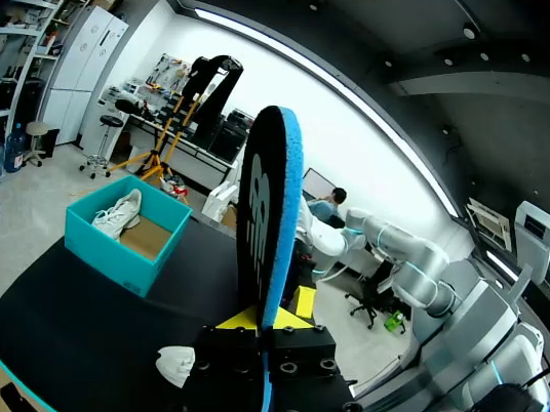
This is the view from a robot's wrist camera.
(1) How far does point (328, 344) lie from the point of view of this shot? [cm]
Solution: 6.9 centimeters
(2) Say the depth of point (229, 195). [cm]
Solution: 278.8 centimeters
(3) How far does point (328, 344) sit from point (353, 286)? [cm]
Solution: 409.8 centimeters
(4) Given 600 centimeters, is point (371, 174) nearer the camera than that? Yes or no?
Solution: yes
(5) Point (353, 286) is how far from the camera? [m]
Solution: 3.634 meters
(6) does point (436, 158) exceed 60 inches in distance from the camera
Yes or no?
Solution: yes
